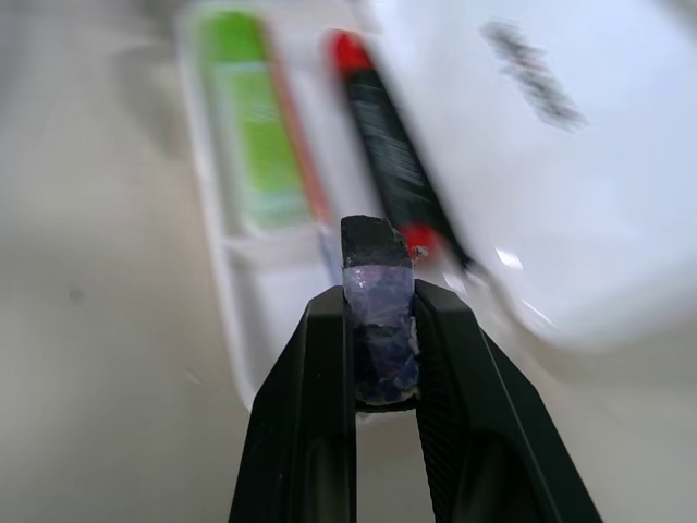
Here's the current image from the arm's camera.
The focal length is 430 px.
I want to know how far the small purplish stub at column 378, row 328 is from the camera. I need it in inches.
About 3.2 in from the camera.
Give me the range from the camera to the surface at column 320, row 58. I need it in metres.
Looks like 0.219 m.
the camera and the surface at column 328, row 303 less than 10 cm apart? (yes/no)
yes
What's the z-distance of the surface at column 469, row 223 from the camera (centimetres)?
Estimated at 17.5 cm.
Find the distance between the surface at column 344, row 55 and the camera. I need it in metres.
Its depth is about 0.209 m.
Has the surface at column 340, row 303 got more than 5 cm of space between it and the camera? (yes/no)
yes
